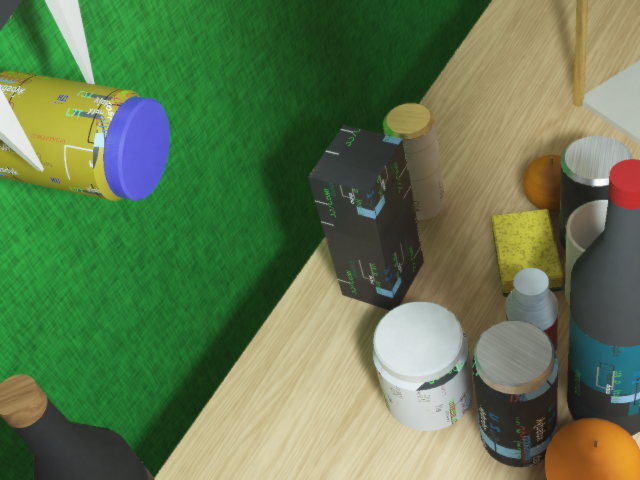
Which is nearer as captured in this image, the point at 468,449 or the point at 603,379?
the point at 603,379

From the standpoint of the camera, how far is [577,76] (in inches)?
41.08

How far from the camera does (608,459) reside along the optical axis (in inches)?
28.31

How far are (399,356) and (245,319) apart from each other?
633mm

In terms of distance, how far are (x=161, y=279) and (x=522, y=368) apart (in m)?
0.597

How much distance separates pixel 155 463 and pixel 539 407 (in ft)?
2.383

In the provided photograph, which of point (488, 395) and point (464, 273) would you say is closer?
point (488, 395)

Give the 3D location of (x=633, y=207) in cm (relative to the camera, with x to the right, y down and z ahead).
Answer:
(21.0, -2.2, 60.5)

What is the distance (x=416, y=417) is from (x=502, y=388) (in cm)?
13.5

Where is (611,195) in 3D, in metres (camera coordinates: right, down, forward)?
(0.197, -0.030, 0.611)

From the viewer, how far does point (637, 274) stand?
648 mm

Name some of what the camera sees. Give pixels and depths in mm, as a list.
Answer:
- jar (423,365): 775 mm
- sponge (526,247): 927 mm

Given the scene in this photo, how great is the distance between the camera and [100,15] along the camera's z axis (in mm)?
951

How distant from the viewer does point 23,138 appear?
24.35 inches

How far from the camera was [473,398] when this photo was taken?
85.7cm

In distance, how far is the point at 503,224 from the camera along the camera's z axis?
952 mm

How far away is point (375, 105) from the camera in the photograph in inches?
61.11

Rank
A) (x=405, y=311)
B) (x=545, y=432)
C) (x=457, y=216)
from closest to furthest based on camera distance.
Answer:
1. (x=545, y=432)
2. (x=405, y=311)
3. (x=457, y=216)
